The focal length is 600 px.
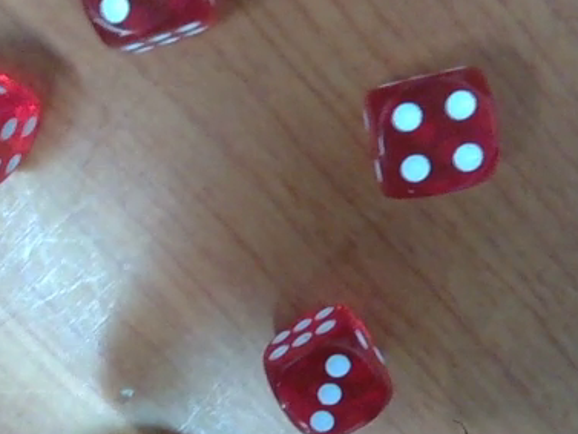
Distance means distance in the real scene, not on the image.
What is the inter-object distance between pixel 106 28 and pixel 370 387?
0.06m

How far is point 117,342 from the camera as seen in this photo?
0.11 meters

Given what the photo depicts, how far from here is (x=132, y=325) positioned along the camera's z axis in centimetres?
10.5

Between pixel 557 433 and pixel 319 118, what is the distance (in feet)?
0.23

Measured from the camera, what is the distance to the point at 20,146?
0.09m

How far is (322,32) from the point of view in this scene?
94mm

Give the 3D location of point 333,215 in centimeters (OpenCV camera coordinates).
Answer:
(0.7, 0.0, 9.9)

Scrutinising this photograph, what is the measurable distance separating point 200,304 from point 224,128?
0.100ft

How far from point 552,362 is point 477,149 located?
45 millimetres

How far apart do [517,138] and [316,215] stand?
33 millimetres

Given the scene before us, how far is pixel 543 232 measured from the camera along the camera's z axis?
3.88 inches

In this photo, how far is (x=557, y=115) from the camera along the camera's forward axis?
0.10 m

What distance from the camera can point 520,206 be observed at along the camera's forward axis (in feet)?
0.32

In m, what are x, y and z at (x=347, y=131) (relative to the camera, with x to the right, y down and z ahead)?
(0.009, -0.013, 0.097)

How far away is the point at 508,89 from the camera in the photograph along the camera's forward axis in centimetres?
9.4

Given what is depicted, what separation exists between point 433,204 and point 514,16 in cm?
3.0

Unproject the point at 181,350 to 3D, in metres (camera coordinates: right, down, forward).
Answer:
(-0.019, 0.024, 0.106)

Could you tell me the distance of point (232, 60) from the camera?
0.10 meters
